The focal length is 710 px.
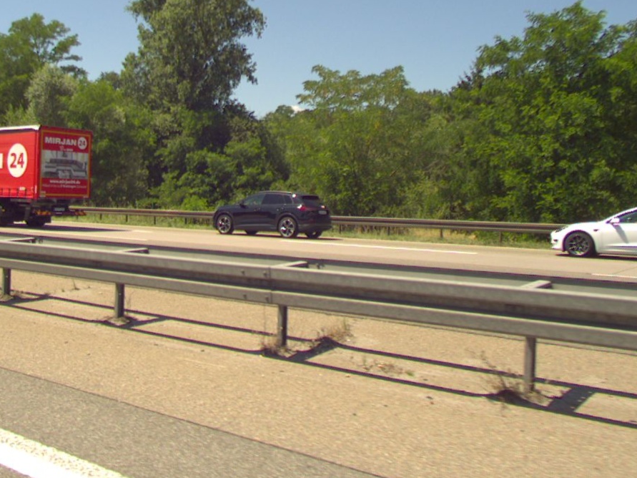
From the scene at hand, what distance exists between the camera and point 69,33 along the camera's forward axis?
6320 cm

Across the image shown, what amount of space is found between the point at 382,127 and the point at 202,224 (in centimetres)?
999

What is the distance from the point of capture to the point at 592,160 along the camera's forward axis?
26.9 meters

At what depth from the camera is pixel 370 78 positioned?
1291 inches

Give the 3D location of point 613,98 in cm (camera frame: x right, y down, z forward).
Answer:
(982, -473, 2606)

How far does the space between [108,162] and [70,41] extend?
46256 millimetres

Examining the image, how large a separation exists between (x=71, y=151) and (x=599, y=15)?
66.5 feet

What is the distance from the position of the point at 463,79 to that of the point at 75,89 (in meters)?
33.9

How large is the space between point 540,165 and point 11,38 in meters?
48.7

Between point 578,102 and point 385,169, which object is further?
point 385,169

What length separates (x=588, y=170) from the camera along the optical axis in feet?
89.7

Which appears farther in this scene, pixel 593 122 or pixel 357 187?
pixel 357 187

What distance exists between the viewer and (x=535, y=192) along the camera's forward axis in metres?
27.5

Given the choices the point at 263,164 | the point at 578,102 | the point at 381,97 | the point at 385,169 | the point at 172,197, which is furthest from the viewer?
the point at 263,164

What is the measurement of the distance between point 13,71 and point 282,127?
3777 centimetres

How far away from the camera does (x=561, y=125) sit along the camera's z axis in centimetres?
2686

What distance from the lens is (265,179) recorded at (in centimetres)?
7556

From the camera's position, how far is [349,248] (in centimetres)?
2208

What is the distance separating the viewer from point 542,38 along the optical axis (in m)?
27.6

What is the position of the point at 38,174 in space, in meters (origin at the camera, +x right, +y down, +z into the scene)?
(-9.95, -2.18, 24.15)

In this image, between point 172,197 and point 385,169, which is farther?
point 172,197

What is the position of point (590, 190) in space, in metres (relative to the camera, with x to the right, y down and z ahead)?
(9.21, -1.71, 26.72)

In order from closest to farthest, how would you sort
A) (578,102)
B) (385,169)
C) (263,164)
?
(578,102) < (385,169) < (263,164)
